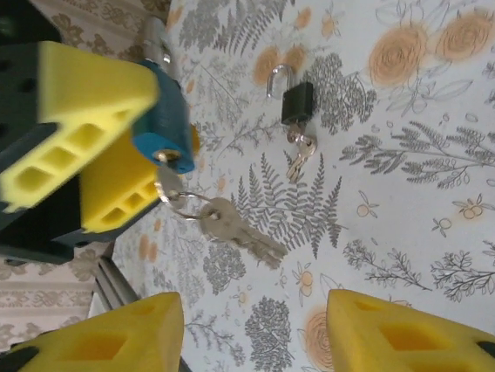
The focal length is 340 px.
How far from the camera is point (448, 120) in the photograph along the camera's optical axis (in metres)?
0.19

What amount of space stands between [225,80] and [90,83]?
305 mm

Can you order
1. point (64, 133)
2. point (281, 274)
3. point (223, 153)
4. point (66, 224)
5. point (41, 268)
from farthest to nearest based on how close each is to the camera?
point (41, 268), point (223, 153), point (281, 274), point (66, 224), point (64, 133)

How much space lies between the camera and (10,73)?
0.374ft

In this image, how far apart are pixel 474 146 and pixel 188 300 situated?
316 mm

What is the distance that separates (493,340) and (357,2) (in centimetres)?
25.8

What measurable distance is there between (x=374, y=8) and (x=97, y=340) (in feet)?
0.87

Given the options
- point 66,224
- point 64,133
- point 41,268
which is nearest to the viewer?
point 64,133

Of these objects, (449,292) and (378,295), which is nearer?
(449,292)

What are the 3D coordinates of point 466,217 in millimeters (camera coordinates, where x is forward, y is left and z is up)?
(172, -112, -16)

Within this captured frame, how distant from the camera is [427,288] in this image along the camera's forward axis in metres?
0.18

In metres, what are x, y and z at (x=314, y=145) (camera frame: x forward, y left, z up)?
(0.265, -0.053, 0.031)

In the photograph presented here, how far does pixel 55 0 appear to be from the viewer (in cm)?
59.4

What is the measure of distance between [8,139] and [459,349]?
128 mm

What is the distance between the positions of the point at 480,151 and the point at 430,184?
1.17 inches

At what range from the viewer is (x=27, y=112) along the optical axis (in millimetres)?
106

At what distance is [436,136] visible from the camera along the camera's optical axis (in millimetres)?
191

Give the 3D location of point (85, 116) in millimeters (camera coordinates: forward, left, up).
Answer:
(110, 53, 23)

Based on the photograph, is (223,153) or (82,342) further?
(223,153)

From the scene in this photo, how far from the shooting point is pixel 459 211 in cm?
17.5

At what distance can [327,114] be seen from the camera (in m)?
0.26

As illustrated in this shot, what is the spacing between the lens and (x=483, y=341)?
6.4 centimetres

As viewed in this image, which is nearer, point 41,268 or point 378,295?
point 378,295
